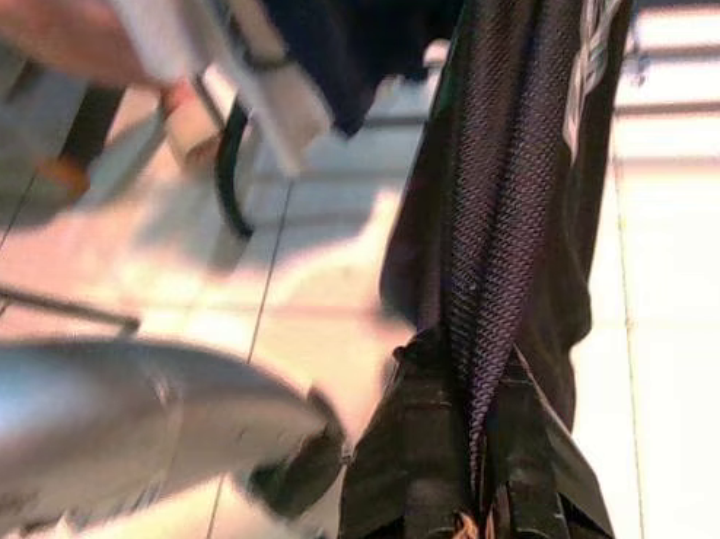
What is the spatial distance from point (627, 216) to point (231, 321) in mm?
601

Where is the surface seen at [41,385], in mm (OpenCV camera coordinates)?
(-136, 50, 261)

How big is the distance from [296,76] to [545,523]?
0.613 metres

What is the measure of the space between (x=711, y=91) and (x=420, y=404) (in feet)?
3.303

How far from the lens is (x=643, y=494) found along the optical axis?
0.661 m

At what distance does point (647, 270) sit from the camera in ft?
2.564

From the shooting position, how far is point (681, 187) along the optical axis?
82.0 centimetres

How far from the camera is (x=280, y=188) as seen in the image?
1.011 m

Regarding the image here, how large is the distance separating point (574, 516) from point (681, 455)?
2.391 ft

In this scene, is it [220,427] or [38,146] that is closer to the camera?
[220,427]

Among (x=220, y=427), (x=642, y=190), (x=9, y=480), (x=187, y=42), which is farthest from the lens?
(x=642, y=190)

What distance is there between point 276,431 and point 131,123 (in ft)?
3.240

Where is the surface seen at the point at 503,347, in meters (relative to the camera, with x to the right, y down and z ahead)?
(0.019, 0.011, 0.078)

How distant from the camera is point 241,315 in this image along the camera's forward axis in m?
0.904

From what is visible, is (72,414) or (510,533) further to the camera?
(72,414)

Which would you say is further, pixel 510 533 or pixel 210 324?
pixel 210 324

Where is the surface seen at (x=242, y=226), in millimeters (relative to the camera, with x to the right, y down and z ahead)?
(-184, -68, 945)

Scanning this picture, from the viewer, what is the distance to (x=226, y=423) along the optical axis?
1.121ft

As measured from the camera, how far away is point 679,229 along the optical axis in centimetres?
79.6

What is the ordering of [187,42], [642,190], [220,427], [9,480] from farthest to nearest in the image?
[642,190]
[187,42]
[220,427]
[9,480]

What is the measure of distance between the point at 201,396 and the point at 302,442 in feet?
0.380

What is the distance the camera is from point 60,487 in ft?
0.861

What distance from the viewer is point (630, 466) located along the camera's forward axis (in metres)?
0.678
